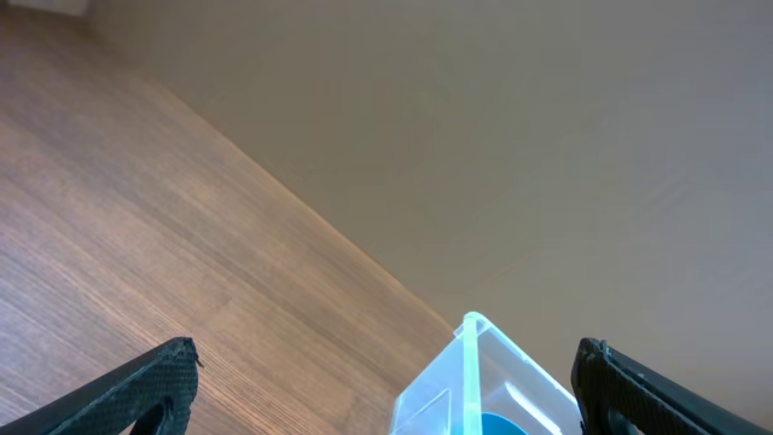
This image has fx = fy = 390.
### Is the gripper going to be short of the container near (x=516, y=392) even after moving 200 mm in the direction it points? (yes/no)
yes

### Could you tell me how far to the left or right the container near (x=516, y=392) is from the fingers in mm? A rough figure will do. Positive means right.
146

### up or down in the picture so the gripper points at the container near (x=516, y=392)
down

